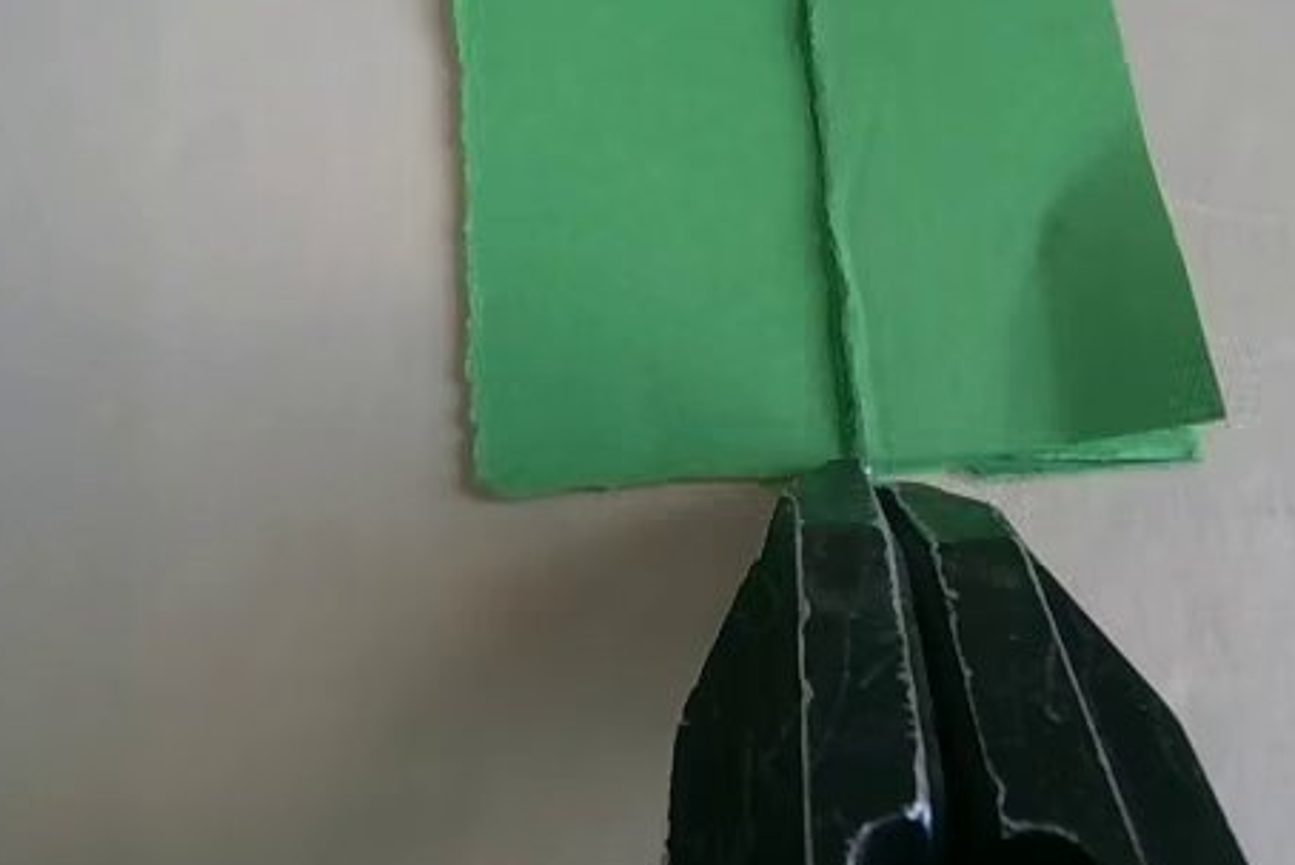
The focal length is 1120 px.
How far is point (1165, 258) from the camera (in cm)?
12.2
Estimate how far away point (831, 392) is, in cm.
10.9
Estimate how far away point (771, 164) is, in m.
0.116
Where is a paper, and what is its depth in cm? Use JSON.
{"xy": [814, 195], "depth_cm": 11.6}
